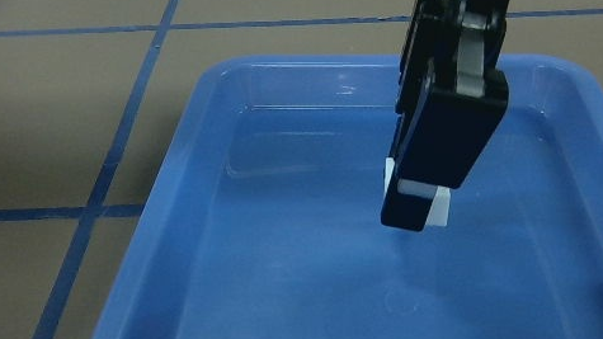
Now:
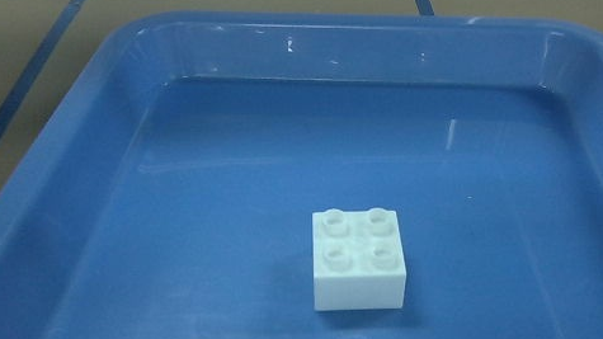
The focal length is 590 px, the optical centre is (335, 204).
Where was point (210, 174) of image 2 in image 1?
[284, 181]
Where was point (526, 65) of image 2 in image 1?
[520, 91]
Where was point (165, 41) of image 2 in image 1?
[240, 80]
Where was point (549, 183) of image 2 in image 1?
[537, 182]
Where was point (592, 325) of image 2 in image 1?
[565, 281]
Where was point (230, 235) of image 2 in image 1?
[304, 225]
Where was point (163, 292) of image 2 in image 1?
[262, 265]
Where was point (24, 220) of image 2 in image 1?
[170, 215]
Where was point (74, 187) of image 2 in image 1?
[193, 193]
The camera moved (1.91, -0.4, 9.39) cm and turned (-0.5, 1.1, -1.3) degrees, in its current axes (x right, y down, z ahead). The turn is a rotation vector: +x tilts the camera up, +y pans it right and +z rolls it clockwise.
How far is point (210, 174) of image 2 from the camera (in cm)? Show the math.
Match in image 1: (284, 181)
Lens distortion: small
Without the rotation = (284, 181) rotated by (0.5, -1.1, 1.3) degrees = (273, 175)
Disparity in x = 273 - 210 = 63 px
Pixels from centre = 273 - 335 = -62 px
Depth = (focal length * move right - pixels from centre * move ahead) / disparity = (590 * 1.91 - (-62) * 9.39) / 63 = (1126.9 - (-582.18)) / 63 = 1709.08 / 63 = 27.1 cm
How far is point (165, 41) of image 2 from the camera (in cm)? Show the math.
Match in image 1: (240, 80)
Lens distortion: small
Without the rotation = (240, 80) rotated by (0.5, -1.1, 1.3) degrees = (231, 72)
Disparity in x = 231 - 165 = 66 px
Pixels from centre = 231 - 335 = -104 px
Depth = (focal length * move right - pixels from centre * move ahead) / disparity = (590 * 1.91 - (-104) * 9.39) / 66 = (1126.9 - (-976.56)) / 66 = 2103.46 / 66 = 31.9 cm
